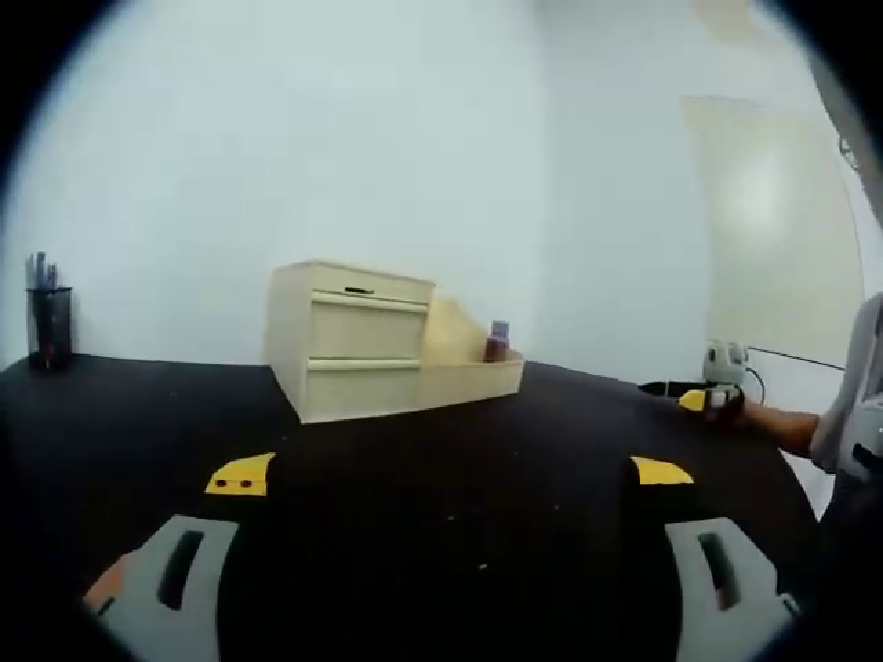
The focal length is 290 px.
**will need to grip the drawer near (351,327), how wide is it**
5.8cm

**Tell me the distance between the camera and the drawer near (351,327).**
25.9cm

